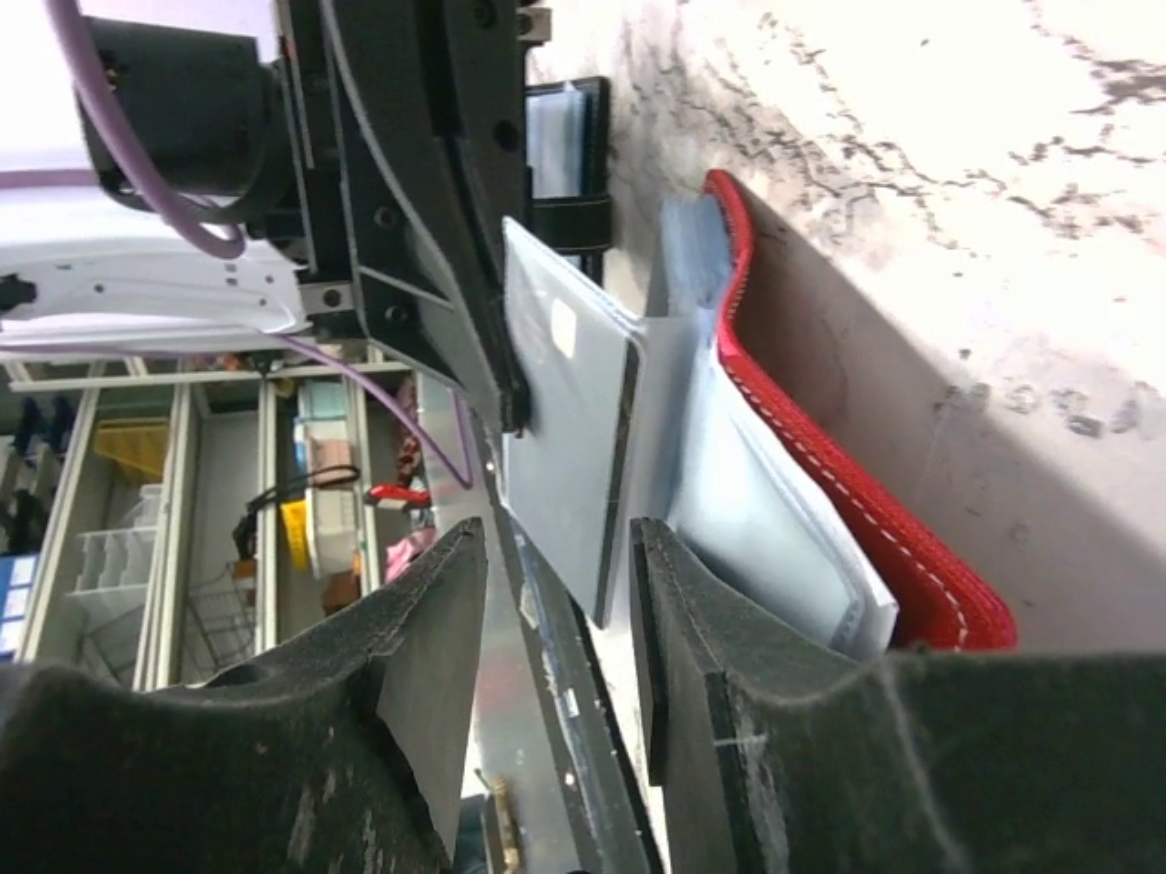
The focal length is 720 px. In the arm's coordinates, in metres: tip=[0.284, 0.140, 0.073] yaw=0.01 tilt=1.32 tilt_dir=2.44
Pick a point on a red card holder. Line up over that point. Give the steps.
Red card holder: at (950, 610)
Spot straight below the gripper: (816, 504)
Error right in the image: about 0.062 m
Error up in the image: about 0.002 m
Image right, in the arm's axes = (cos(yaw), sin(yaw)) = (cos(0.01), sin(0.01)) = (1.000, 0.010)
Image up, in the arm's axes = (-sin(yaw), cos(yaw)) = (-0.010, 1.000)
Move = error right * image right + error up * image up = 0.062 * (1.000, 0.010) + 0.002 * (-0.010, 1.000) = (0.062, 0.003) m
Goal = tip + move = (0.284, 0.140) + (0.062, 0.003) = (0.346, 0.143) m
Distance to move = sqrt(0.062^2 + 0.003^2) = 0.062 m
Already lined up (within 0.02 m)? 0.062 >= 0.02, so no
